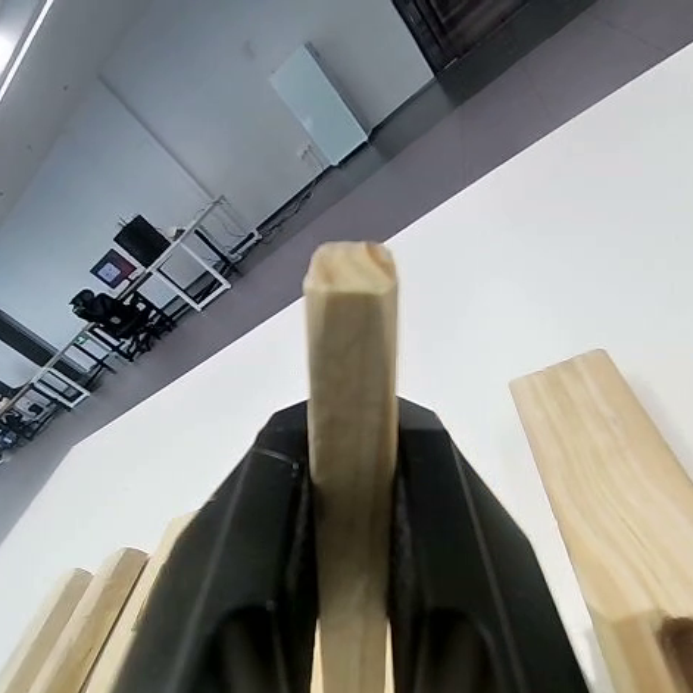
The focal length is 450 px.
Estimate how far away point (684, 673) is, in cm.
9.2
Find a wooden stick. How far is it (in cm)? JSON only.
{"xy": [352, 275], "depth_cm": 6.0}
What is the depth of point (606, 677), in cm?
11.3
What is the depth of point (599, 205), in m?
0.259
